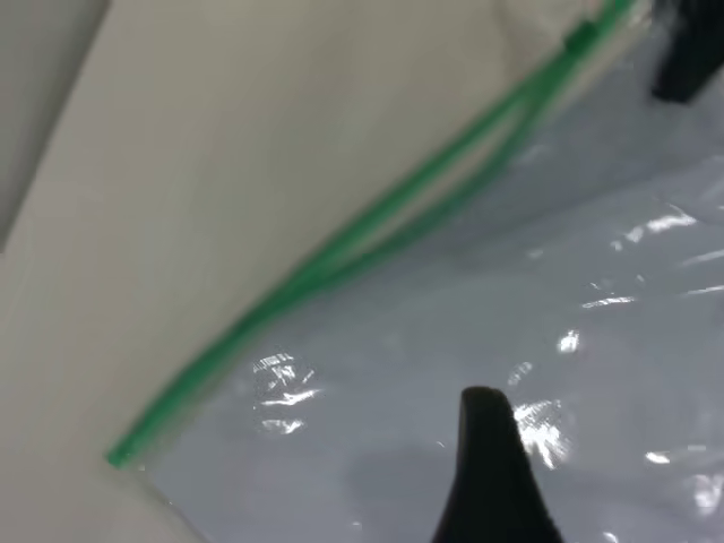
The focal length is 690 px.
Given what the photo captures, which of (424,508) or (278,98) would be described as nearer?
(424,508)

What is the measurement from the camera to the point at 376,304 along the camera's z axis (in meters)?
0.35

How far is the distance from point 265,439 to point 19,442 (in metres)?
0.13

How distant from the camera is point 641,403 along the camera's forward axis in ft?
1.07

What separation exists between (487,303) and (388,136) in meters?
0.11

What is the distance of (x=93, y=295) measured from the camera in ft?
1.24

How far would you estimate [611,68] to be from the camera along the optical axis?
0.37 metres

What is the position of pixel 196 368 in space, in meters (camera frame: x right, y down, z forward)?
(-0.089, 0.046, 0.358)

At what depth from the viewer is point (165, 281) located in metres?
0.37

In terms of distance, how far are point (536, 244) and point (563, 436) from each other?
0.09m

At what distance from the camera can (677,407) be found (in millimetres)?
325

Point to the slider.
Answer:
(578, 39)

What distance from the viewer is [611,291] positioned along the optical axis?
337 mm

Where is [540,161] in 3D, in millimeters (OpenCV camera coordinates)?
(88, -62, 360)

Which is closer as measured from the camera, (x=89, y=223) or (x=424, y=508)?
(x=424, y=508)

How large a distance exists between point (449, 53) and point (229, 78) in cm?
12.6

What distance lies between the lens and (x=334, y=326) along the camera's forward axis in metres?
0.35

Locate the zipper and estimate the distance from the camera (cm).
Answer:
(373, 227), 36.5 cm
